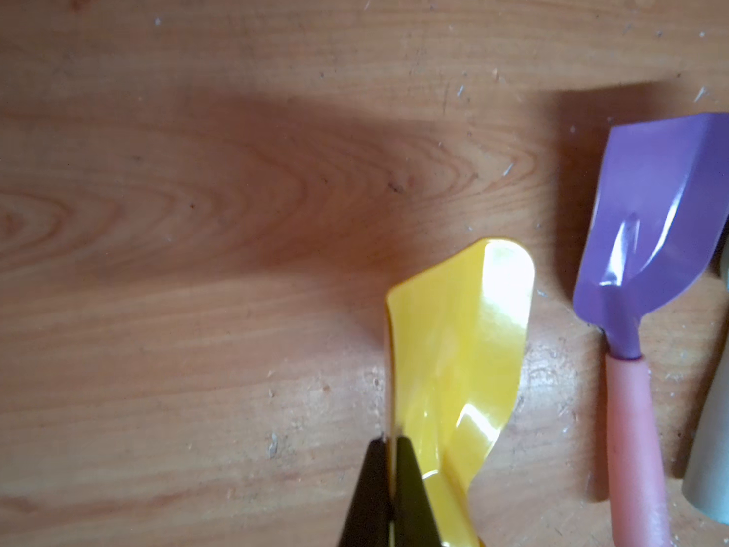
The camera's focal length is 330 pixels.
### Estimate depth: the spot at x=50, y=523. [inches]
Roughly 6.3 in.

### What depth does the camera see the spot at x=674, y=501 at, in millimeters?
Close to 198 mm.

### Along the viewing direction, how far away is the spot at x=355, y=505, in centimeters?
Depth: 7.1 cm.

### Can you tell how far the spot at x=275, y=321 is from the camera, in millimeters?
Maybe 146 mm.

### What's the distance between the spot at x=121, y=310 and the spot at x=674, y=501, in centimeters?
roughly 32.2 cm

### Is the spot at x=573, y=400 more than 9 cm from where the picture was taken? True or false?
true

